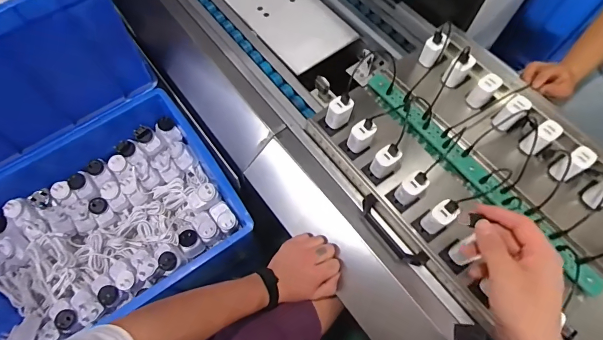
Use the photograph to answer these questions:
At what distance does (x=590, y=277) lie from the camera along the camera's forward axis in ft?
1.783

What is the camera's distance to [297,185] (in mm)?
649

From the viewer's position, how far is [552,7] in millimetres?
1023

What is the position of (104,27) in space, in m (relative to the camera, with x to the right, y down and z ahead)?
(-0.384, -0.275, 0.671)

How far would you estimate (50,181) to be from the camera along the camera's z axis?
29.71 inches

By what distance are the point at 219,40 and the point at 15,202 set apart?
566 mm

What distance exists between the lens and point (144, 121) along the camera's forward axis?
828mm

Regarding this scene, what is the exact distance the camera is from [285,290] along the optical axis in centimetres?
58.6

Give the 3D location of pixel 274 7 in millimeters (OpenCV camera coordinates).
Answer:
(-67, -384, 858)

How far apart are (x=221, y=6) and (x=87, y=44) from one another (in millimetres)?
308

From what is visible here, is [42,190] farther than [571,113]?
No

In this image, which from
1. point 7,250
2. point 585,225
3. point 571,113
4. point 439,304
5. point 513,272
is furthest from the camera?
point 571,113

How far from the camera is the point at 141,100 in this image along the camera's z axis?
0.771 meters

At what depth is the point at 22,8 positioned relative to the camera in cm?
51.2

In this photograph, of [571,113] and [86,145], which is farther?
[571,113]

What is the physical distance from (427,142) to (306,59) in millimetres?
320

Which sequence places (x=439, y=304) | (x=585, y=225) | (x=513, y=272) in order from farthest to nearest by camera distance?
(x=585, y=225), (x=439, y=304), (x=513, y=272)

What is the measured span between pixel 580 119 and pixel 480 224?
0.674 meters

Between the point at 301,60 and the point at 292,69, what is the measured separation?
3.5cm

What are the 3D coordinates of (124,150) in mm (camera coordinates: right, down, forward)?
(-409, -43, 788)

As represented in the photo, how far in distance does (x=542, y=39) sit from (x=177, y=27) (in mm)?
999

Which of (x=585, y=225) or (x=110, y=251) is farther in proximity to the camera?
(x=110, y=251)

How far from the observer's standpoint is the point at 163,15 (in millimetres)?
843
